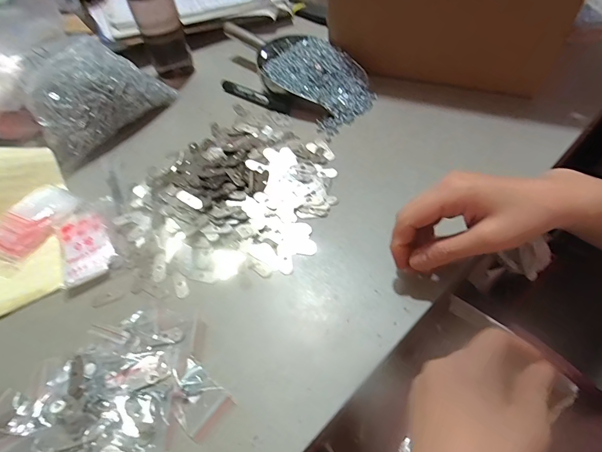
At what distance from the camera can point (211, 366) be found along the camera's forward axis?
12.00 inches

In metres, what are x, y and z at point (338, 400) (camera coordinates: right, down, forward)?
(0.029, 0.136, 0.282)

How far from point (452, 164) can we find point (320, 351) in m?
0.28

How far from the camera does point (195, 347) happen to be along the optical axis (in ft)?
1.04

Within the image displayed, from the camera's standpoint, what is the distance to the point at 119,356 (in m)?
0.31

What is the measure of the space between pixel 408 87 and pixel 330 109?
0.449 ft

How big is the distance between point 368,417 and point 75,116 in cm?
50.6

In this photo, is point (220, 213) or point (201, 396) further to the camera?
point (220, 213)

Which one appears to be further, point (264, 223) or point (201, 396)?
point (264, 223)

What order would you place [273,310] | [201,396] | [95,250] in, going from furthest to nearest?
[95,250] > [273,310] > [201,396]

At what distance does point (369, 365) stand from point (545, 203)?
185 mm

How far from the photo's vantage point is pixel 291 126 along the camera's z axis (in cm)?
50.6

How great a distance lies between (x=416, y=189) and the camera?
0.42 metres

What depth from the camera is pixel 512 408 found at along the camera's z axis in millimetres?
233

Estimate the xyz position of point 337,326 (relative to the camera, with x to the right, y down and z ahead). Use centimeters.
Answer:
(3.2, 8.9, 32.1)

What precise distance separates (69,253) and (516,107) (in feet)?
1.93

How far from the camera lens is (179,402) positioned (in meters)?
0.29

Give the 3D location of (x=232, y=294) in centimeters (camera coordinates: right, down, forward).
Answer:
(-6.6, 6.6, 34.9)

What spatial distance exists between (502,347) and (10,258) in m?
0.47

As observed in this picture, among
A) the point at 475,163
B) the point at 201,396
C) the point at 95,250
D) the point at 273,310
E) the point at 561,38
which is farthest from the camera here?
the point at 561,38

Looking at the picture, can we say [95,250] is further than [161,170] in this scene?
No

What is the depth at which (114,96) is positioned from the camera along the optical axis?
1.595 feet

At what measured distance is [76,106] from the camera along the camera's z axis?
0.46 metres
